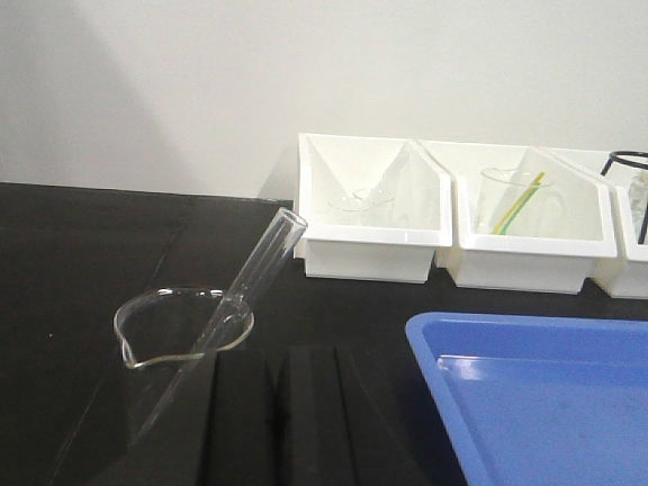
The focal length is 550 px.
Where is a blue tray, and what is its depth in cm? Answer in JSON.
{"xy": [541, 396], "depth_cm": 41.7}
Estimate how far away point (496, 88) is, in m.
0.758
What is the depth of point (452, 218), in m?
0.562
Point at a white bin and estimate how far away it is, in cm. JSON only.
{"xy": [374, 196], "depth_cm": 74.7}
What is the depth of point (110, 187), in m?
0.834
